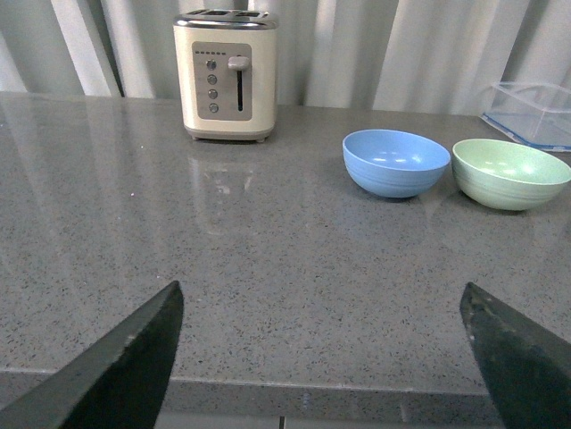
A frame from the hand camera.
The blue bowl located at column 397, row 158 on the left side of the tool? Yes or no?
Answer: no
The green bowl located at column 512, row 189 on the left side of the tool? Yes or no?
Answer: no
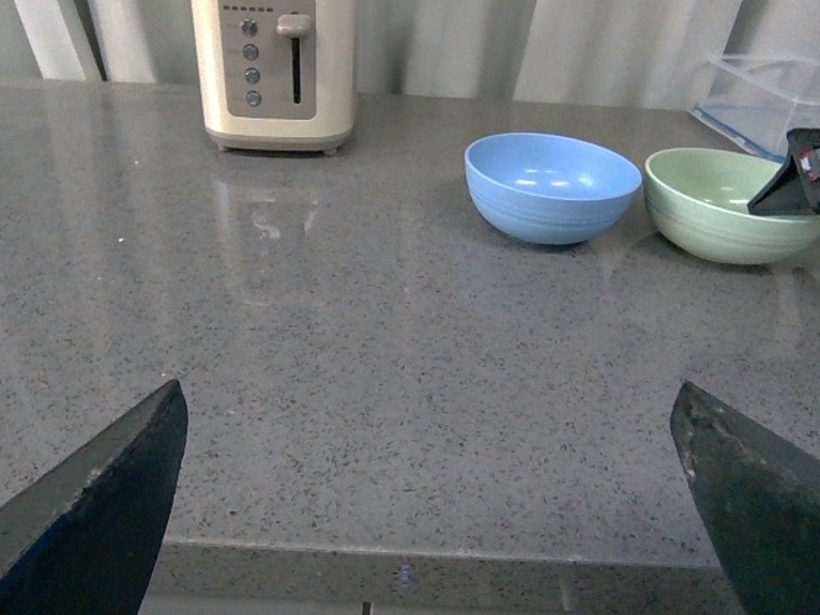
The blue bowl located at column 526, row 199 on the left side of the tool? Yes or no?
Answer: no
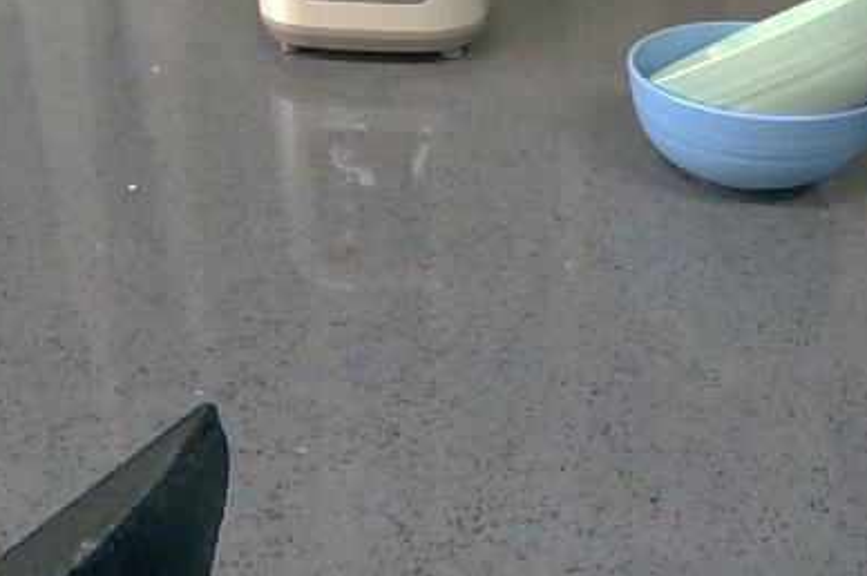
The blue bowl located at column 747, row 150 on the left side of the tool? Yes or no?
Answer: no
